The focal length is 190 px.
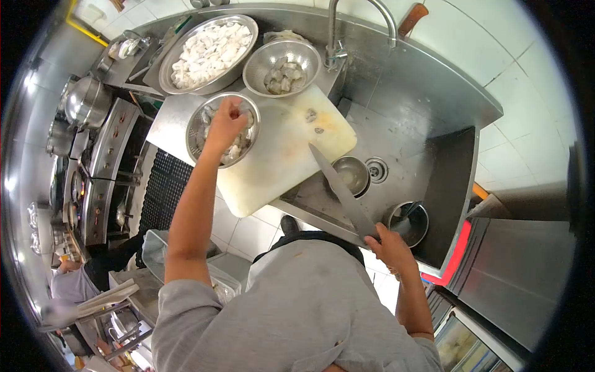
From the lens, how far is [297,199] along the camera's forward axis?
78.0cm

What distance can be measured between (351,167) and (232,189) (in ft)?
1.562

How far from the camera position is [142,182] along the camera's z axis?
5.058ft

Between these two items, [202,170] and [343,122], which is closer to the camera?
[202,170]

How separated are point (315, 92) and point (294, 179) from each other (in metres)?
0.256

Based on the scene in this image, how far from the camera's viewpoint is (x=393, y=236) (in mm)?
354

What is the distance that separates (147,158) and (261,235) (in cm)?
140.6

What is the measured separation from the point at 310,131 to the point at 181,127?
461 millimetres

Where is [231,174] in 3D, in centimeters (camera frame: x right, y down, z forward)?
(-16.6, -3.9, 50.9)

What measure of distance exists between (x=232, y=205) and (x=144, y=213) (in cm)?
172.3

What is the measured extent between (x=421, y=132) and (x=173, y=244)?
3.219 feet

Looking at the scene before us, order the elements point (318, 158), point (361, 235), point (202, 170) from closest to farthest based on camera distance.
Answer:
point (202, 170) → point (361, 235) → point (318, 158)

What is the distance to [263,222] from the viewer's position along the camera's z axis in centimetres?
137.5

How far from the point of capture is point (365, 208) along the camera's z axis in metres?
0.769

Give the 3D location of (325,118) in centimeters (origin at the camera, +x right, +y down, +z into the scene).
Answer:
(9.2, -18.7, 47.7)

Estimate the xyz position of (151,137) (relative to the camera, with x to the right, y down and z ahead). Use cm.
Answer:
(-54.9, -20.0, 58.3)

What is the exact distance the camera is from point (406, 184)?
741 millimetres

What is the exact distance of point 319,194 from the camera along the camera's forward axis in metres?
0.779

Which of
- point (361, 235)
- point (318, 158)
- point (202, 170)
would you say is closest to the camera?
point (202, 170)

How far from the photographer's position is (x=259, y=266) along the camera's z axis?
47.0 centimetres

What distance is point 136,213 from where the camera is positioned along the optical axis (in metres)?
1.556
